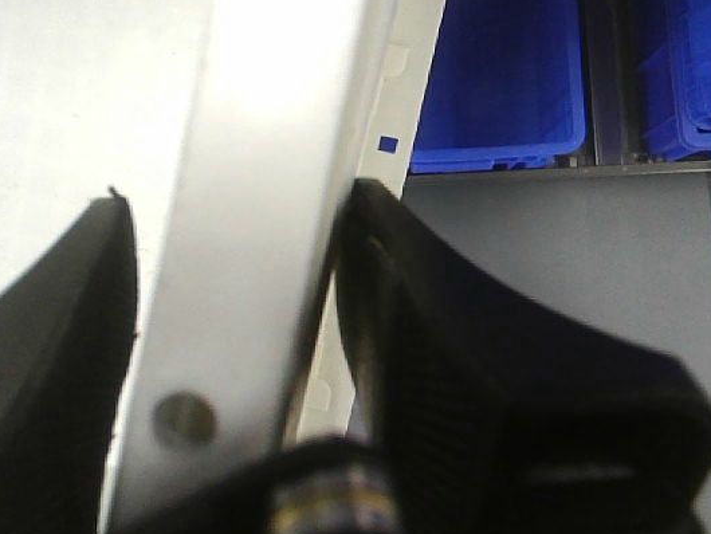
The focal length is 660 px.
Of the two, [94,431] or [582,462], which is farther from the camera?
[94,431]

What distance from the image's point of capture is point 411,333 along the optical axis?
8.3 cm

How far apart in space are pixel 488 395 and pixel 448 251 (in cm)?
3.9

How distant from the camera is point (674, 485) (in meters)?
0.063

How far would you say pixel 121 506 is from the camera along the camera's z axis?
0.261 feet

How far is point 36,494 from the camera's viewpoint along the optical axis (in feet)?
0.238

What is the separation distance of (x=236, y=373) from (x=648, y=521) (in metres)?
0.048

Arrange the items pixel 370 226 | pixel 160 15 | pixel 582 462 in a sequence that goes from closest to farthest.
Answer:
pixel 582 462 → pixel 370 226 → pixel 160 15

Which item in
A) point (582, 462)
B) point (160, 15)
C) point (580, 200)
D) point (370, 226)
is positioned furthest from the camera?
point (580, 200)

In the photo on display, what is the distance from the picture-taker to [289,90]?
0.085 meters

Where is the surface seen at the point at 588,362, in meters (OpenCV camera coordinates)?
(0.023, 0.009, 0.064)

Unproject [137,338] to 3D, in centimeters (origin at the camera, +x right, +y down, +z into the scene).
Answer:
(-3.3, 1.1, 10.1)

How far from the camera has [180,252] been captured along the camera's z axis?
0.085 meters

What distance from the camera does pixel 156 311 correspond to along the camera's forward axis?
3.23 inches

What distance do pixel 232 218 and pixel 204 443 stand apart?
2.8 centimetres

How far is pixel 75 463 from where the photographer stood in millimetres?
85

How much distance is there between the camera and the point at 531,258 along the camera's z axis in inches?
39.47

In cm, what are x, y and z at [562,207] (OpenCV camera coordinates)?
(31.4, -9.1, 99.0)

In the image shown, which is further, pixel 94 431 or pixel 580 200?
pixel 580 200

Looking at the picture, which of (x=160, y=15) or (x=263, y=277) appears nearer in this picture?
(x=263, y=277)

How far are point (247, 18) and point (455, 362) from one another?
0.051m
